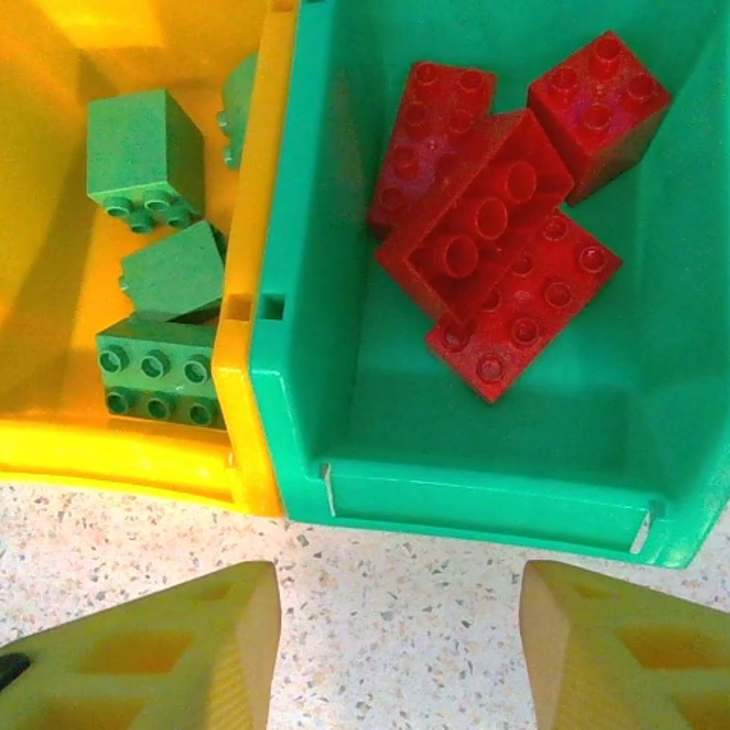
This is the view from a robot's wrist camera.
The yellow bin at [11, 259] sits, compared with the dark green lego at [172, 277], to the left in the photo.
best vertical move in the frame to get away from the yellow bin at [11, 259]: down
